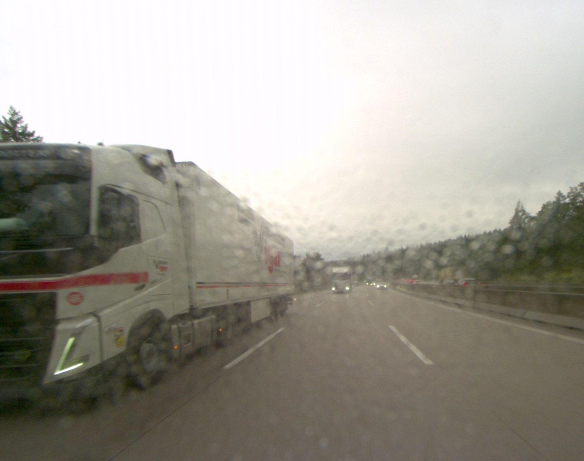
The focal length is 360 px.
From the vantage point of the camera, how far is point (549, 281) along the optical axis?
48.4 metres

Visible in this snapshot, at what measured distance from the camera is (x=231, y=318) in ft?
31.2

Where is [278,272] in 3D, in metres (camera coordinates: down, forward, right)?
(1.86, 15.79, -0.53)

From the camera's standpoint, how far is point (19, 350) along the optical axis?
4.57m

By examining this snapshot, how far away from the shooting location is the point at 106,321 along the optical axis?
4920mm

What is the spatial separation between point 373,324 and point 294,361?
23.0ft

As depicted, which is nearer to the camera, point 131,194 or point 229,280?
point 131,194

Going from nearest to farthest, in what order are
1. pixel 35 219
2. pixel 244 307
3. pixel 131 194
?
pixel 131 194
pixel 35 219
pixel 244 307

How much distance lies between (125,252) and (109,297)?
636 mm

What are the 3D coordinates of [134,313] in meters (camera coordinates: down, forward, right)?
(1.21, 5.39, -2.21)

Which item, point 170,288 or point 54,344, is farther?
point 170,288

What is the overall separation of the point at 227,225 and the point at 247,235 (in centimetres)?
185

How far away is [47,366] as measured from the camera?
14.7 feet

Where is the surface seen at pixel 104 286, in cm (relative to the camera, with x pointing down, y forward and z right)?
(74, 495, -235)

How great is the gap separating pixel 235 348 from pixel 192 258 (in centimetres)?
338

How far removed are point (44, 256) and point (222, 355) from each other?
4.94m

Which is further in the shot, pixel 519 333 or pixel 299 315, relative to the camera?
pixel 299 315

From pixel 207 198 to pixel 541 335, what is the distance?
9.70 meters

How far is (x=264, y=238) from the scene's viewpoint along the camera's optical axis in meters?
13.8

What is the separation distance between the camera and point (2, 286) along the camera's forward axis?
15.4 feet

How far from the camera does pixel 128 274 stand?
5434 millimetres

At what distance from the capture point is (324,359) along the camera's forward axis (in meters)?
7.59

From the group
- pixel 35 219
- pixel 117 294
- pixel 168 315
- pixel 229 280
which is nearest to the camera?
pixel 117 294
